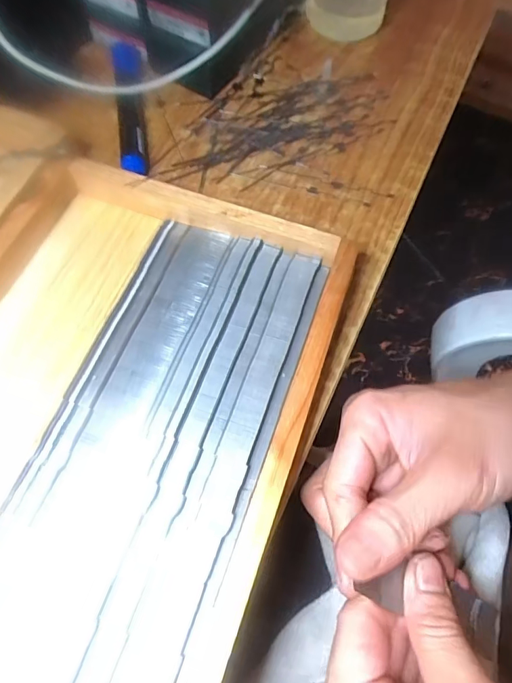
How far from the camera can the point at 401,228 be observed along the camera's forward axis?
0.303 meters

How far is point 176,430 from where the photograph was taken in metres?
0.228

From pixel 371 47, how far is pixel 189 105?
17.0cm

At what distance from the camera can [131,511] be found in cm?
21.2

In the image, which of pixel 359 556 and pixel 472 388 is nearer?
pixel 359 556

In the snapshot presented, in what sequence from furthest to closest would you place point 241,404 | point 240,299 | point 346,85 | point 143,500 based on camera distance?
point 346,85, point 240,299, point 241,404, point 143,500

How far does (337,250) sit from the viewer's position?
0.264m

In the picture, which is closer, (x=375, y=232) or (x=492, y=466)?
(x=492, y=466)

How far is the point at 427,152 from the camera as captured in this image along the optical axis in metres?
0.339

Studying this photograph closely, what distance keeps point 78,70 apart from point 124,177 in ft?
0.596

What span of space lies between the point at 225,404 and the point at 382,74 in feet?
1.011

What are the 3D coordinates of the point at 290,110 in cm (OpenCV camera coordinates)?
(2.6, -17.6, 35.1)

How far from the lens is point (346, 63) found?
1.239 ft

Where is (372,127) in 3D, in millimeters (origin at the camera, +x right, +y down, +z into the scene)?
(87, -160, 343)

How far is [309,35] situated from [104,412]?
1.181 feet

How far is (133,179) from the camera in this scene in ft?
0.920

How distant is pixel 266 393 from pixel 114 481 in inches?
3.37

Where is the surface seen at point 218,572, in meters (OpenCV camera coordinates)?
(-0.017, 0.102, 0.204)

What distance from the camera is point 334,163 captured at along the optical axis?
12.96 inches

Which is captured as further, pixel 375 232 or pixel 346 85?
pixel 346 85

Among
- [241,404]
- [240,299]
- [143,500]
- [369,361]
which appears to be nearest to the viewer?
[143,500]

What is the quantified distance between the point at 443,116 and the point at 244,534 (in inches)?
13.18

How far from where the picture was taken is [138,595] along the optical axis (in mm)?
200
